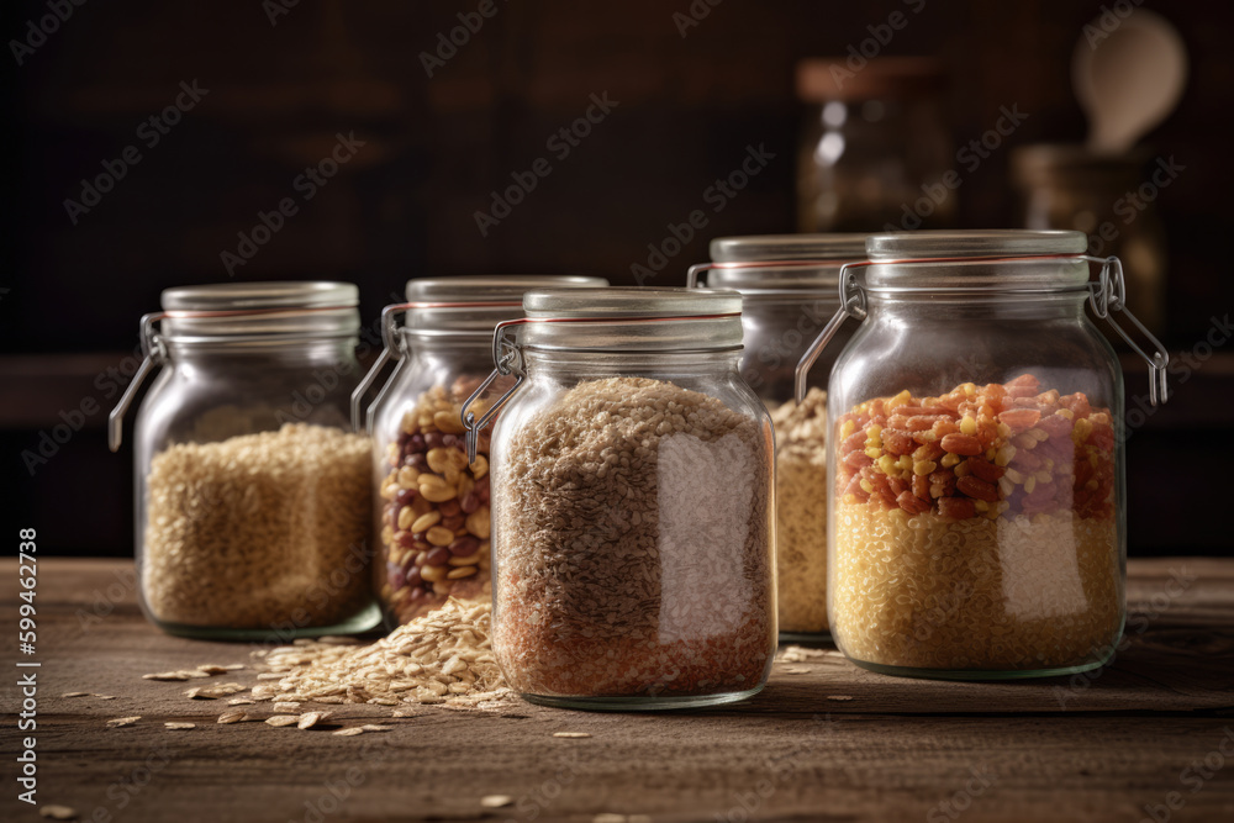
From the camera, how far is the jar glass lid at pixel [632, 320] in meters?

It's about 0.707 metres away.

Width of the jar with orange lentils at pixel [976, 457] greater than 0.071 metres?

yes

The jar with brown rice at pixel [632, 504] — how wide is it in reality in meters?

Around 0.099 metres across.

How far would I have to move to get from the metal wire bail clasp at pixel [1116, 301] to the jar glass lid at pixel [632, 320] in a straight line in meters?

approx 0.195 metres

